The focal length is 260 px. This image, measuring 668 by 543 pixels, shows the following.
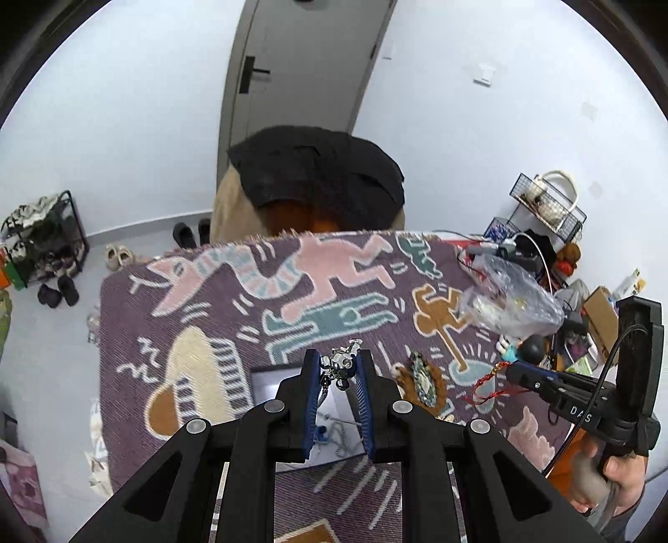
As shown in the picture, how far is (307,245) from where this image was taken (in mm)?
448

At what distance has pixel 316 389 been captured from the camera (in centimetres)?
9.4

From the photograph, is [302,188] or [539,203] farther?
[539,203]

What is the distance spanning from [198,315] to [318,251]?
0.233 metres

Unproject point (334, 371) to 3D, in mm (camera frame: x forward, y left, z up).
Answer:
(123, 1, -41)

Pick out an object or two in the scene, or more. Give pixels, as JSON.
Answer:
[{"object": "silver charm necklace", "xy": [342, 364]}]

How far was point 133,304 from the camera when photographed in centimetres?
30.2

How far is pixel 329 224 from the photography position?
2.278 ft

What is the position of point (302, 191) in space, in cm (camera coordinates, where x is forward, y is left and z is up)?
(56.4, 7.7, 23.1)

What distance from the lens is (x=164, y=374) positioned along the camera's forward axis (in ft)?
0.858

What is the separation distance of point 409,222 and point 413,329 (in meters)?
1.023

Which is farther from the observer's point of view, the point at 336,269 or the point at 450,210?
the point at 450,210

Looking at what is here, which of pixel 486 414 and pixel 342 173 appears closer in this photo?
pixel 486 414

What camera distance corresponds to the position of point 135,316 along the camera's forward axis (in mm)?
293

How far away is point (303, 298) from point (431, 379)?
23.6cm

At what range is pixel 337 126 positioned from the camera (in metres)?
1.497

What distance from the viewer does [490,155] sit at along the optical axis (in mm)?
811

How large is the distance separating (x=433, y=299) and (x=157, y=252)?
5.162 feet
